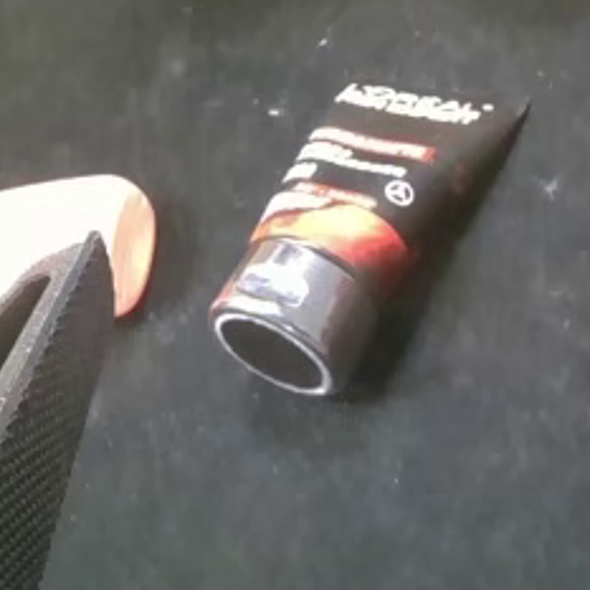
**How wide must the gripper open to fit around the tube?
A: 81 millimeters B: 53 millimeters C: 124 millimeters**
B: 53 millimeters

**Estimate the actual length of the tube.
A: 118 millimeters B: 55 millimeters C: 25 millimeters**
A: 118 millimeters

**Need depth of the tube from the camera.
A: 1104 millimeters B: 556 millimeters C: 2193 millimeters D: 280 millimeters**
D: 280 millimeters

